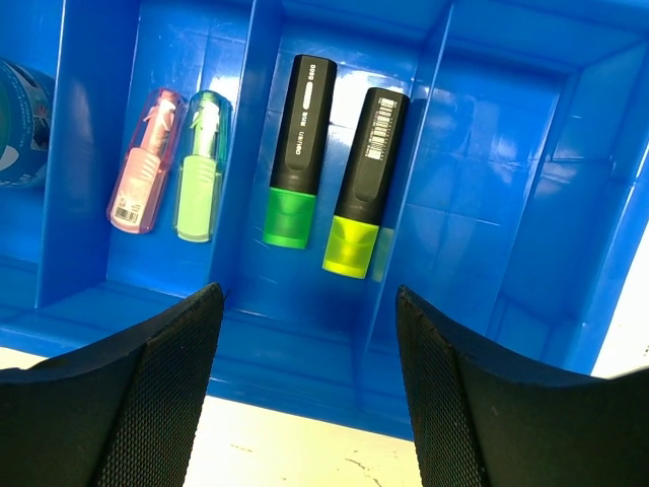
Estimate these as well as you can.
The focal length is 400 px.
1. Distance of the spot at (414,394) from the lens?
around 11.8 centimetres
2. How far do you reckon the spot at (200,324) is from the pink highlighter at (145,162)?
around 14.0 centimetres
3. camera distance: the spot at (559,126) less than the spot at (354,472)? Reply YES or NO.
YES
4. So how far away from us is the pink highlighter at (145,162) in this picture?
around 22.4 centimetres
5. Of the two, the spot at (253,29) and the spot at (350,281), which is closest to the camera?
the spot at (253,29)
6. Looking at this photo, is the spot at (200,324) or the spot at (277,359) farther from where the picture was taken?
the spot at (277,359)
